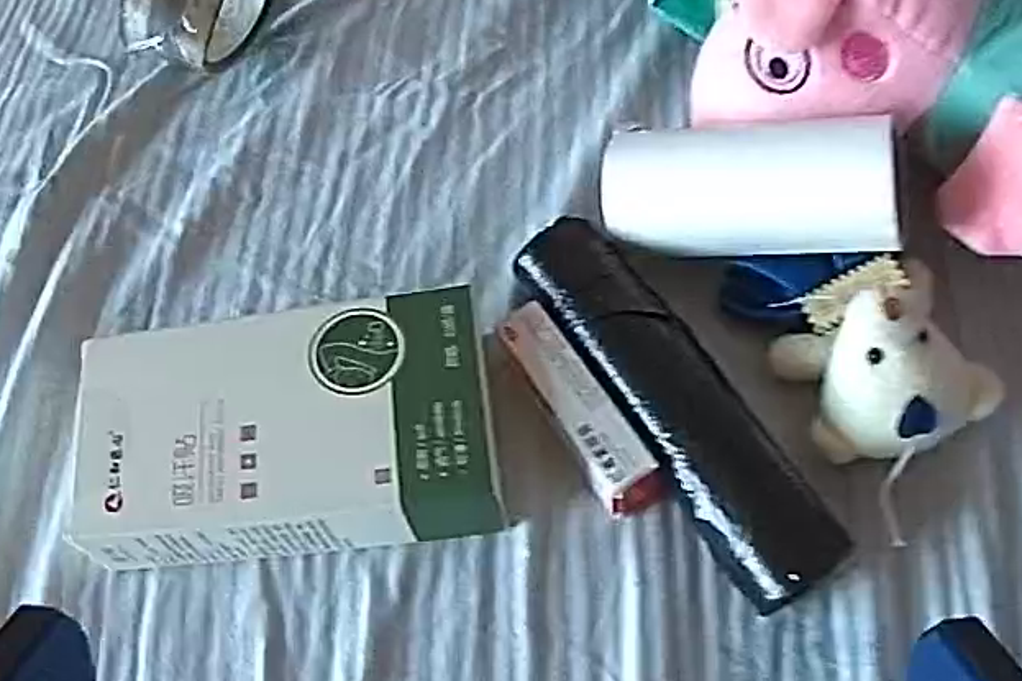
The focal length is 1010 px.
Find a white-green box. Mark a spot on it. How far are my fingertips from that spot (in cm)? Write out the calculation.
Where the fingertips would meet: at (487, 596), depth ~ 13.1 cm
White-green box: at (330, 425), depth ~ 31.2 cm
Forward = object depth - fingertip depth = 31.2 - 13.1 = 18.1 cm
Right of the fingertips ~ -4.9 cm
Down from the fingertips ~ -0.6 cm
Distance = sqrt(forward**2 + right**2 + down**2) = sqrt(18.1**2 + (-4.9)**2 + (-0.6)**2) = 18.8 cm
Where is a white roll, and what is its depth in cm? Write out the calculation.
Position in the image: (804, 181)
Edges: (746, 127), (751, 253)
Size in pixels = sqrt((751 - 746)**2 + (253 - 127)**2) = 126 px
Physical size ~ 4.2 cm
Depth = focal length * physical size / size in pixels = 1010 * 4.2 / 126 = 33.7 cm
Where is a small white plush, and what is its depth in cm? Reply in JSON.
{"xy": [896, 388], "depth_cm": 29.9}
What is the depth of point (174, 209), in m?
0.41
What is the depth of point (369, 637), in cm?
31.1
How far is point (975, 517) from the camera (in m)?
0.31
